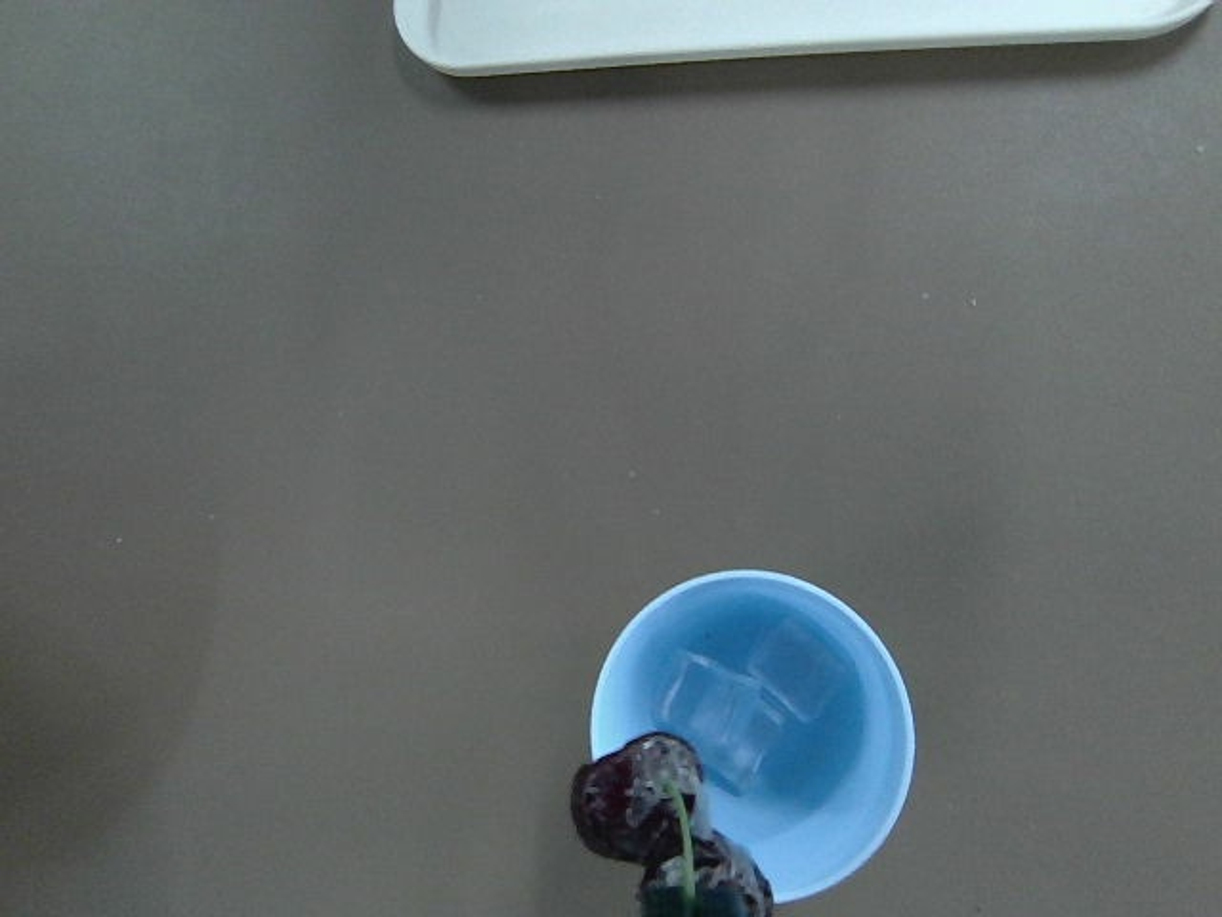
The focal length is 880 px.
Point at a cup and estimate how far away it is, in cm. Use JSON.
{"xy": [749, 663], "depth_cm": 26.8}
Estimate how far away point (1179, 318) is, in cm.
28.4
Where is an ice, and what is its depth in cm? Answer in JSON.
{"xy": [718, 707], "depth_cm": 27.1}
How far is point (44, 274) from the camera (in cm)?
38.5
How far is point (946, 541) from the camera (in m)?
0.288
